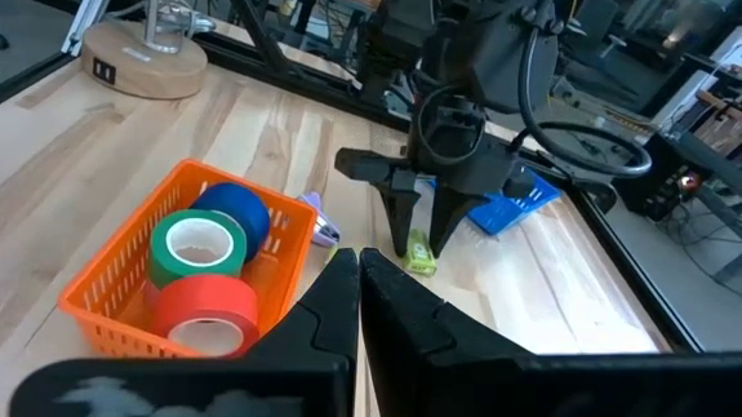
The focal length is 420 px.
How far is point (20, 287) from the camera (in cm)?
26.1
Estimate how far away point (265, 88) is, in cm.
59.4
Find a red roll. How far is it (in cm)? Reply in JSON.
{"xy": [207, 311], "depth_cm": 22.4}
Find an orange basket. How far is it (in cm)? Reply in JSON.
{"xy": [111, 287], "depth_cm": 25.0}
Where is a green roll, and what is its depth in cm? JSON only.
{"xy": [198, 244], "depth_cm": 27.5}
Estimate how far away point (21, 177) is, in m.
0.33
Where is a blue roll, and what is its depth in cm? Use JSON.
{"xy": [236, 212], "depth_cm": 29.9}
